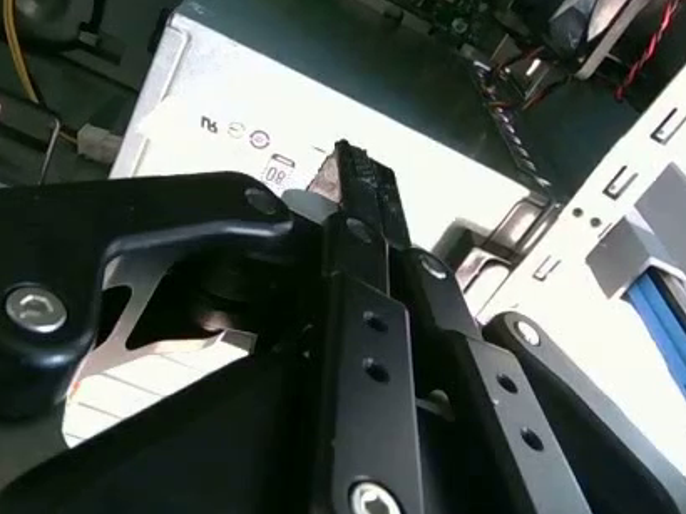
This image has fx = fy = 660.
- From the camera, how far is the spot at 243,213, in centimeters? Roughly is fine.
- 11 centimeters.
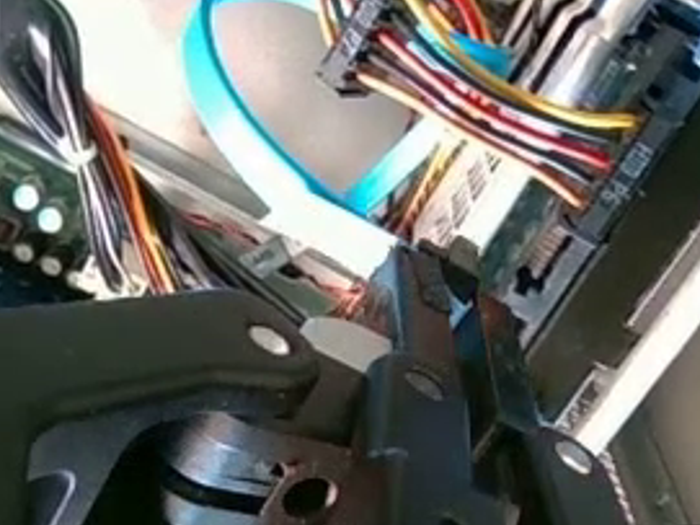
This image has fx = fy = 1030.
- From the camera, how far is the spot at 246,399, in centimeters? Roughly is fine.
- 11 centimeters.
